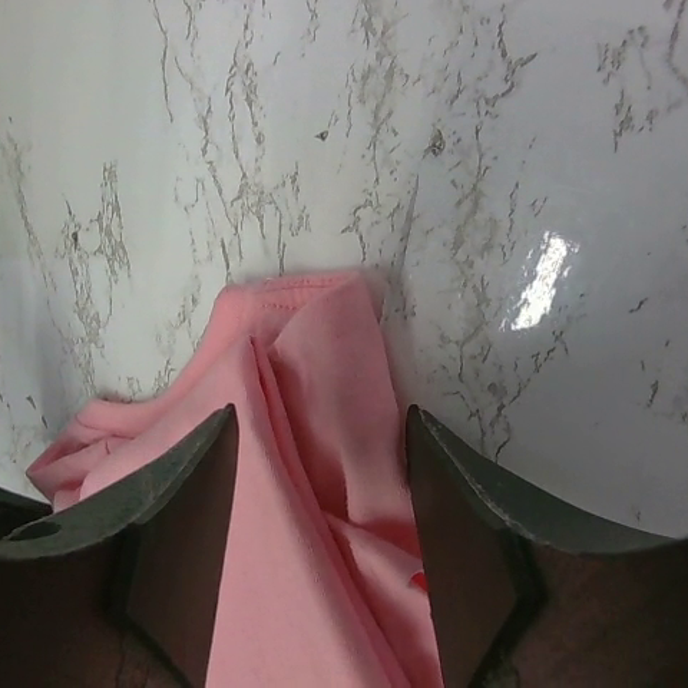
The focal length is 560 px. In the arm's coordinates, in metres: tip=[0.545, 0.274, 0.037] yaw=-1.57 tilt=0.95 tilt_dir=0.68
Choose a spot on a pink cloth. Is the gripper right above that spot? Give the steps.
Pink cloth: pixel (323, 605)
Where the gripper would land: (323, 422)
Error right in the picture: about 0.004 m
Error up in the picture: about -0.050 m
Picture right, in the arm's axes = (cos(yaw), sin(yaw)) = (cos(-1.57), sin(-1.57)) = (0.001, -1.000)
Picture up, in the arm's axes = (-sin(yaw), cos(yaw)) = (1.000, 0.001)
Move = error right * picture right + error up * picture up = 0.004 * (0.001, -1.000) + (-0.050) * (1.000, 0.001) = (-0.050, -0.004) m
Target = tip + move = (0.545, 0.274) + (-0.050, -0.004) = (0.495, 0.270) m
Length of the move = sqrt((-0.050)^2 + (-0.004)^2) = 0.050 m
Lined up (within 0.02 m)? 0.050 >= 0.02, so no
